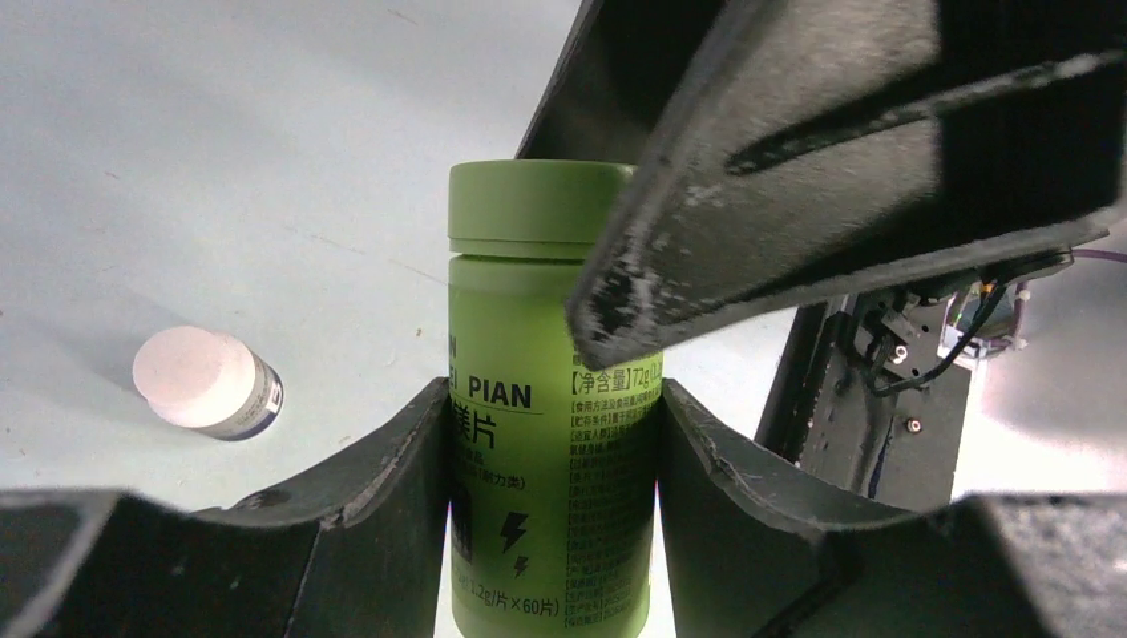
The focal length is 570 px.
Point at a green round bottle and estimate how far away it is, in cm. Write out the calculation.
Pixel: (553, 451)
Edge pixels: (452, 400), (658, 398)
Apparent span = sqrt((658 - 452)^2 + (400 - 398)^2) = 206 px
Real span: about 4.4 cm
Depth = focal length * real span / apparent span = 570 * 4.4 / 206 = 12.2 cm
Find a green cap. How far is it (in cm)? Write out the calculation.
Pixel: (529, 205)
Edge pixels: (539, 258), (541, 161)
Apparent span = sqrt((541 - 539)^2 + (258 - 161)^2) = 97 px
Real span: about 1.8 cm
Depth = focal length * real span / apparent span = 570 * 1.8 / 97 = 10.6 cm
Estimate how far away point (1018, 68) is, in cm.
7.3
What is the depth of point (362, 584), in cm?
7.5
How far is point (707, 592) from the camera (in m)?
0.098
